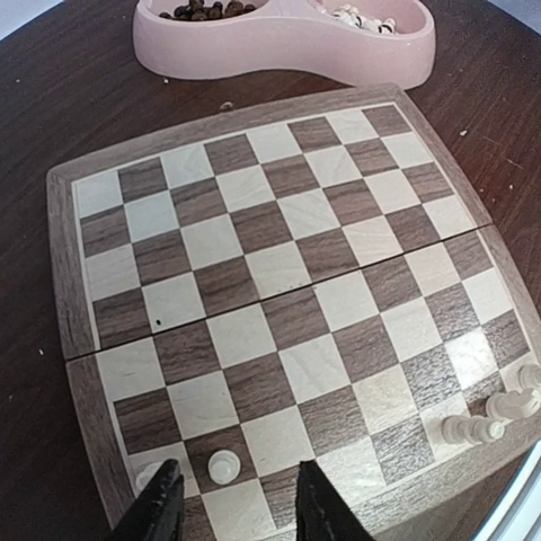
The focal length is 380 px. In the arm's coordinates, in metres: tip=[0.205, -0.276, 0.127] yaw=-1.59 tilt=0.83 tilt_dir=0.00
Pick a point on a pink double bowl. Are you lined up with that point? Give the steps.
Pink double bowl: pixel (285, 34)
Spot straight below the gripper: (245, 458)
Offset right in the picture ≈ 0.037 m
Offset up in the picture ≈ 0.317 m
Picture right, in the arm's axes = (cos(yaw), sin(yaw)) = (cos(-1.59), sin(-1.59)) = (-0.019, -1.000)
Picture up, in the arm's axes = (-sin(yaw), cos(yaw)) = (1.000, -0.019)
Move = offset right × picture right + offset up × picture up = 0.037 × (-0.019, -1.000) + 0.317 × (1.000, -0.019) = (0.316, -0.043) m
Goal = tip + move = (0.205, -0.276) + (0.316, -0.043) = (0.521, -0.319) m
Length of the move = √(0.316² + (-0.043)²) = 0.319 m
Lined up (within 0.02 m)? 0.319 ≥ 0.02, so no
